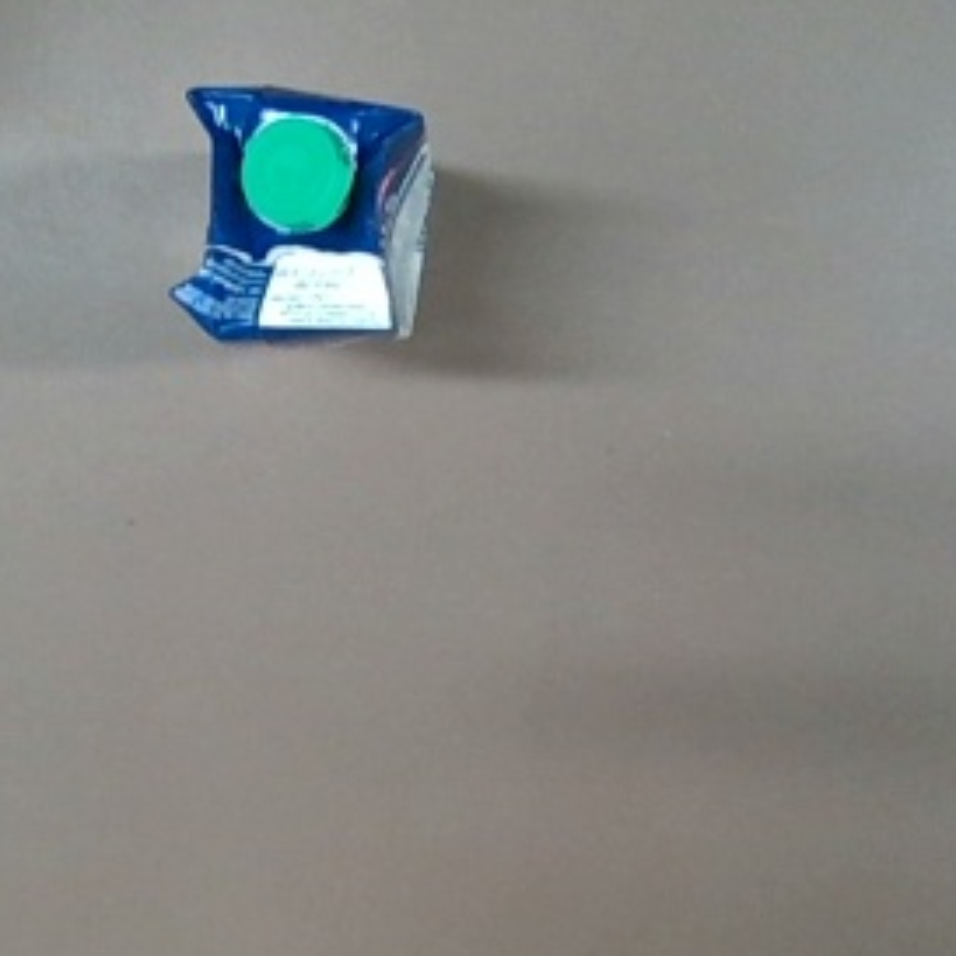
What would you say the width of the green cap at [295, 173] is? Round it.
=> Approx. 3 cm.
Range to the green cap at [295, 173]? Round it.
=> Approx. 38 cm.
